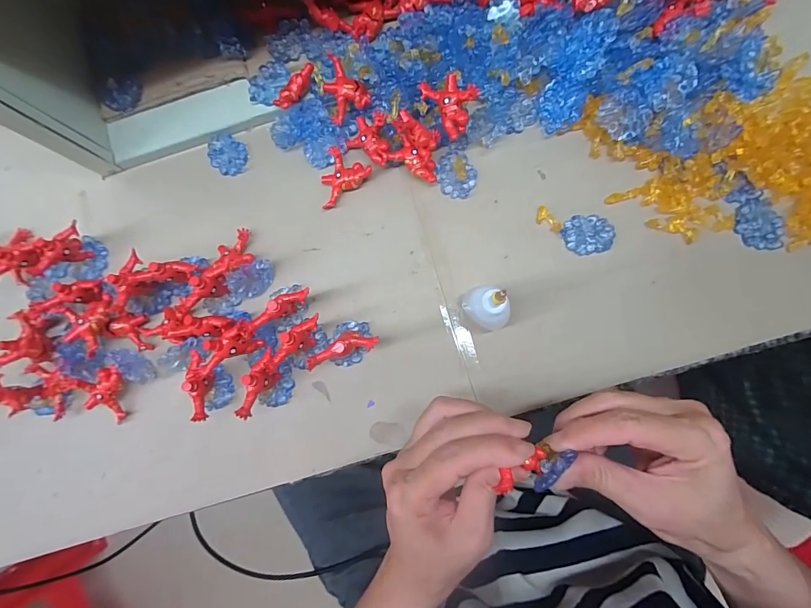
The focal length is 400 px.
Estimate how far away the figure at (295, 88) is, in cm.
32.0
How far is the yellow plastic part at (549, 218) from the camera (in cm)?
30.9
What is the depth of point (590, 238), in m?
0.302
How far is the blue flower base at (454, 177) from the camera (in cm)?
31.7
